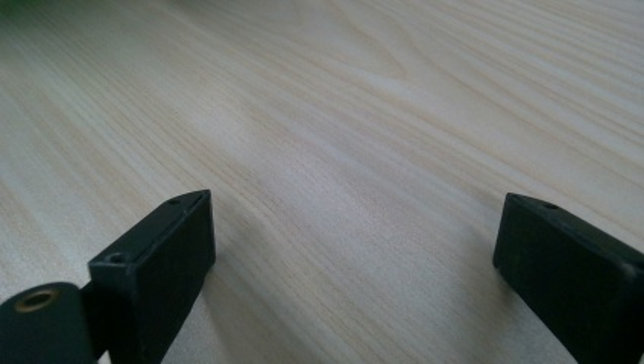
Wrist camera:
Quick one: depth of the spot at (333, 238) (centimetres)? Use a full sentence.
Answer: Along the camera's viewing axis, the spot at (333, 238) is 10.3 cm out.
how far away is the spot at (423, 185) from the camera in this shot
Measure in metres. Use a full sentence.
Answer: In this image, the depth of the spot at (423, 185) is roughly 0.112 m.
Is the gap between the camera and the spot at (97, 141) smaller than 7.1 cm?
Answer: no
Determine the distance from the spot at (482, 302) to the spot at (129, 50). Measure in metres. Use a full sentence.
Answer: From the spot at (482, 302) to the spot at (129, 50) it is 0.168 m.
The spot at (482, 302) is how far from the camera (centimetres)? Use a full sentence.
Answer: The estimated depth of the spot at (482, 302) from the camera is 9.4 cm.
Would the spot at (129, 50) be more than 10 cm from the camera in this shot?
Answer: yes
